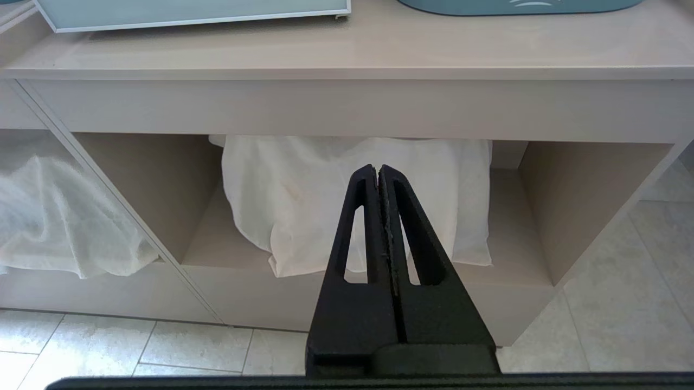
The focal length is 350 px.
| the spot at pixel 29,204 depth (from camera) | 0.800m |
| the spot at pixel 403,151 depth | 0.591m |
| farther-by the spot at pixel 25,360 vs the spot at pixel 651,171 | 0.606m |
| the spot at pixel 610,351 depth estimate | 1.029m |
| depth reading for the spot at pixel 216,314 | 1.016m |
